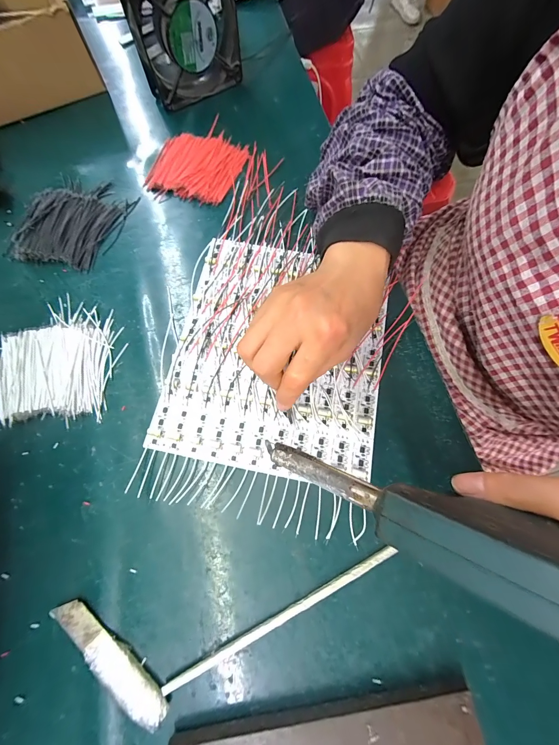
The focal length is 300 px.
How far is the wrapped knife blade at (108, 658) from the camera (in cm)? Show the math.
Endpoints: (64, 603), (161, 723)
Physical size ≈ 10.8 cm
Size in the image = √((161 - 64)² + (723 - 603)²) = 154 px
Depth = focal length × physical size / size in the image = 300 × 10.8 / 154 = 21.0 cm
